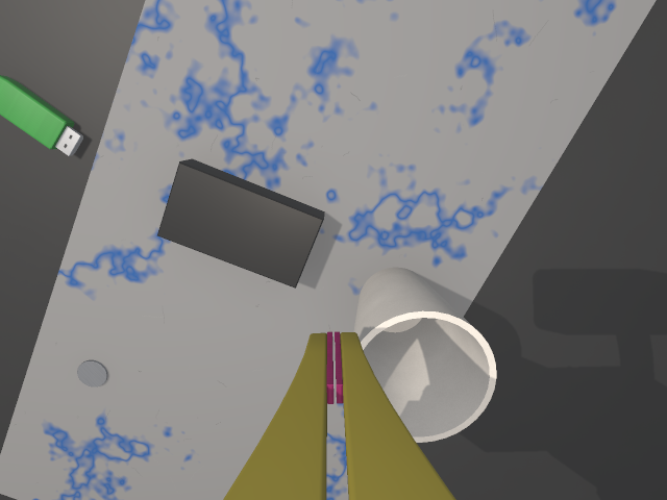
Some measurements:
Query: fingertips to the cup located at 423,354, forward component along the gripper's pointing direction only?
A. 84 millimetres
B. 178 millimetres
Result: A
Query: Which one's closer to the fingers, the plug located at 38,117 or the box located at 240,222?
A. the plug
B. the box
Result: B
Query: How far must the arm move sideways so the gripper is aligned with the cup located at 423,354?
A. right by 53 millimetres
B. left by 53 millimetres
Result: A
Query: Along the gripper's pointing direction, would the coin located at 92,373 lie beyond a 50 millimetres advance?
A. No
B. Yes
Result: B
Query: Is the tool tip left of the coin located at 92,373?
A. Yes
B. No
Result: B
